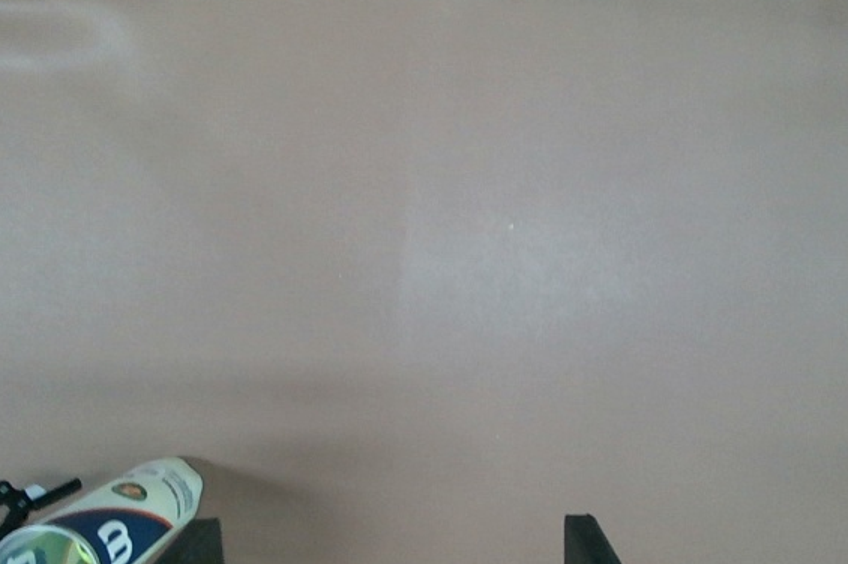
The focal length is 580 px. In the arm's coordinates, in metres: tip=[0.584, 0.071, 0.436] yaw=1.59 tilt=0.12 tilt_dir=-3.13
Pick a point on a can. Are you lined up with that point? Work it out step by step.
Can: at (57, 561)
Going straight down, the gripper lands at: (418, 377)
Offset right in the picture: about -0.284 m
Offset up in the picture: about -0.127 m
Picture right, in the arm's axes = (cos(yaw), sin(yaw)) = (cos(1.59), sin(1.59)) = (-0.019, 1.000)
Picture up, in the arm's axes = (-sin(yaw), cos(yaw)) = (-1.000, -0.019)
Move = offset right * picture right + offset up * picture up = -0.284 * (-0.019, 1.000) + (-0.127) * (-1.000, -0.019) = (0.132, -0.282) m
Goal = tip + move = (0.584, 0.071) + (0.132, -0.282) = (0.716, -0.211) m
Distance to move = sqrt(0.132^2 + (-0.282)^2) = 0.311 m
Lined up (within 0.02 m)? 0.311 >= 0.02, so no
